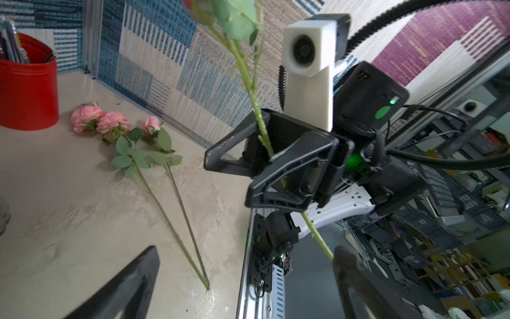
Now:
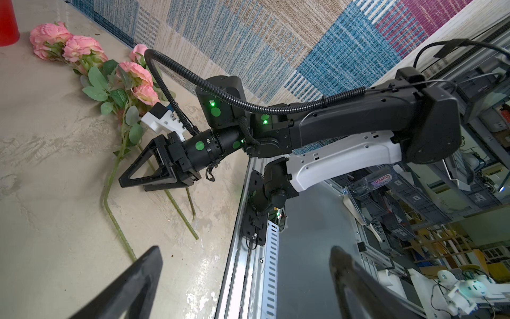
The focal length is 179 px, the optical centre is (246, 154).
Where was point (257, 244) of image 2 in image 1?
[264, 291]
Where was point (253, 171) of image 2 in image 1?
[256, 214]
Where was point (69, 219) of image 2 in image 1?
[98, 281]
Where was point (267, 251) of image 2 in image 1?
[273, 297]
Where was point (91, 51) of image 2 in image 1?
[119, 123]
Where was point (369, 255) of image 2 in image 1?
hidden
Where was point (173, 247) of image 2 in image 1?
[187, 301]
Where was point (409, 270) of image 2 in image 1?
[421, 307]
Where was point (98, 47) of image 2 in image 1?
[124, 119]
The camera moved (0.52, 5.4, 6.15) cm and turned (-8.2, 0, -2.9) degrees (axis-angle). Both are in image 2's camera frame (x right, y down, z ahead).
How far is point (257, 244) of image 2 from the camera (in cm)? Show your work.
Same point in image 1: (264, 291)
Lens distortion: small, but non-square pixels can throw off triangulation
Depth ≈ 41.6 cm
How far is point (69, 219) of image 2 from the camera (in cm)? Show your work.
Same point in image 1: (98, 281)
Lens distortion: small, but non-square pixels can throw off triangulation
Depth ≈ 26.6 cm
